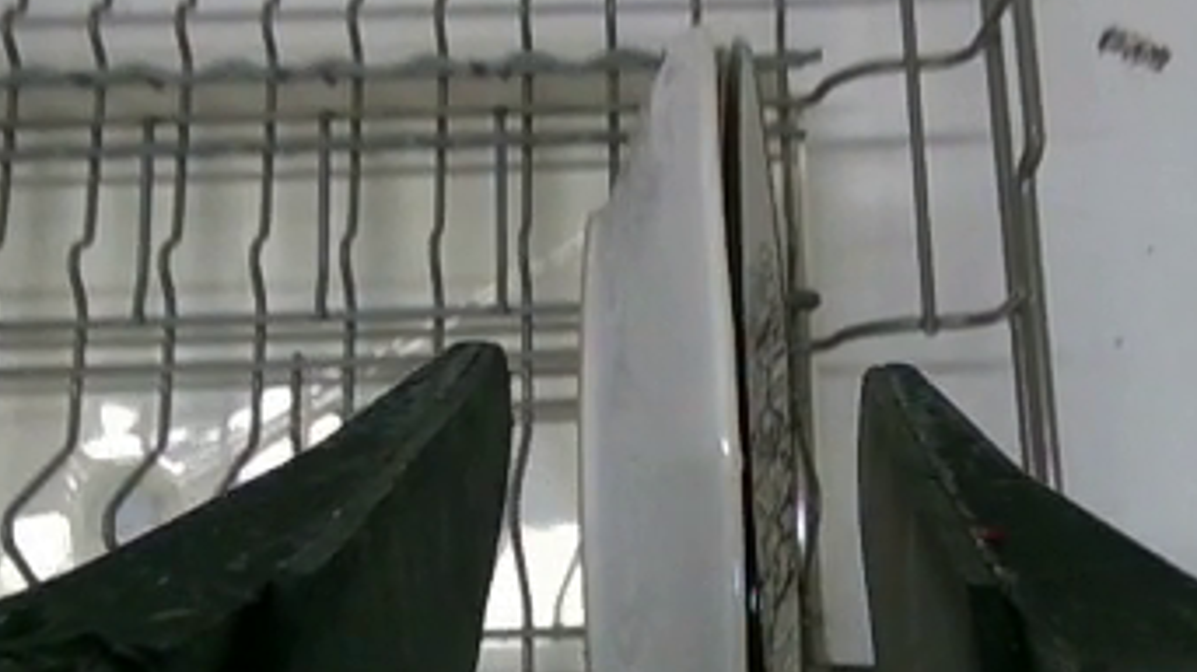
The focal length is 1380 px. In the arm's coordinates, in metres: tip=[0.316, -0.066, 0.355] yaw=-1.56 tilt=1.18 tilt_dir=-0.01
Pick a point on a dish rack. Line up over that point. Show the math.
Dish rack: at (106, 96)
Spot straight below the gripper: (669, 480)
Gap right in the picture ≈ -0.193 m
Gap up in the picture ≈ 0.152 m
Picture right, in the arm's axes = (cos(yaw), sin(yaw)) = (cos(-1.56), sin(-1.56)) = (0.011, -1.000)
Picture up, in the arm's axes = (-sin(yaw), cos(yaw)) = (1.000, 0.011)
Move = gap right × picture right + gap up × picture up = -0.193 × (0.011, -1.000) + 0.152 × (1.000, 0.011) = (0.150, 0.195) m
New position = tip + move = (0.316, -0.066) + (0.150, 0.195) = (0.466, 0.129) m
Length of the move = √(0.150² + 0.195²) = 0.246 m
Lined up to begin with (within 0.02 m)? 0.246 ≥ 0.02, so no
